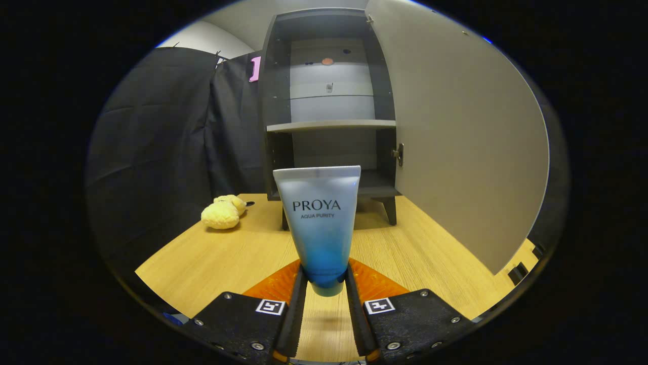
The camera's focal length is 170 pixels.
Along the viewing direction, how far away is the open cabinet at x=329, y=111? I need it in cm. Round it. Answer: Looks like 59 centimeters.
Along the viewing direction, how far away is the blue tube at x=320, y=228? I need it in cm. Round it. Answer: Looks like 9 centimeters.
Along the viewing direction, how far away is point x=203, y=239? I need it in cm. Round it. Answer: Looks like 39 centimeters.
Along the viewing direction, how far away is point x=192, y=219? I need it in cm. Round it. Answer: Looks like 71 centimeters.
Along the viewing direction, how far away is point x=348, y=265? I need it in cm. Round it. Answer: Looks like 12 centimeters.
